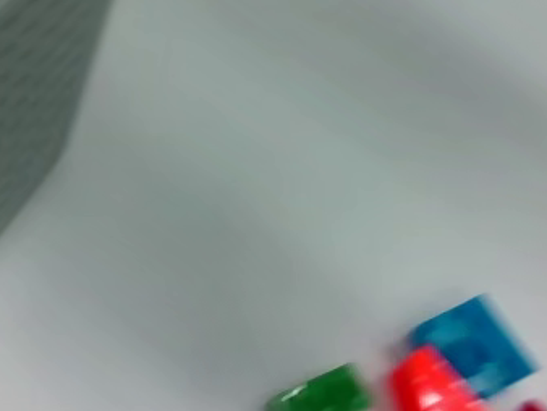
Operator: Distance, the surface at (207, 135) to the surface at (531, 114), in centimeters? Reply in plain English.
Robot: Straight-line distance, the surface at (207, 135) to the surface at (531, 114): 14.9 cm.
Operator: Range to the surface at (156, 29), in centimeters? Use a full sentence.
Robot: The camera depth at the surface at (156, 29) is 39.3 cm.
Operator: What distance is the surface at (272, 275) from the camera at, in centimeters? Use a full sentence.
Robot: The surface at (272, 275) appears at a camera distance of 34.7 cm.
